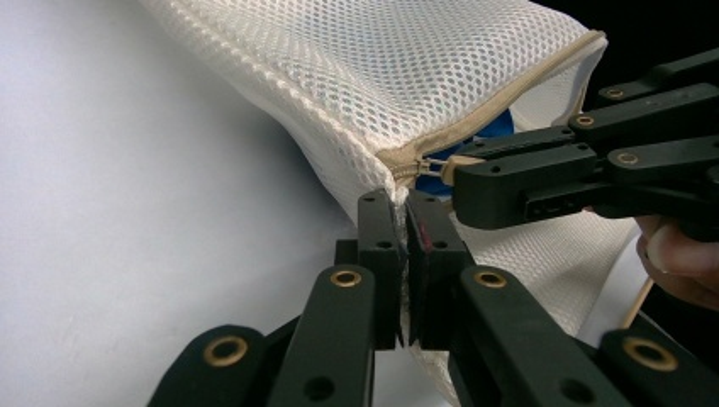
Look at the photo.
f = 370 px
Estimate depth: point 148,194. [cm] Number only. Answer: 15.9
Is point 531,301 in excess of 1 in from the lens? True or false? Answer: true
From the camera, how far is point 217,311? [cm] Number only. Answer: 13.5
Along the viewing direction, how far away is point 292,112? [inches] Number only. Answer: 4.6
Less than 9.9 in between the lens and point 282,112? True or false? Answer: true
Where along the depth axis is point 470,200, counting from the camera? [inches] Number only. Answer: 4.0
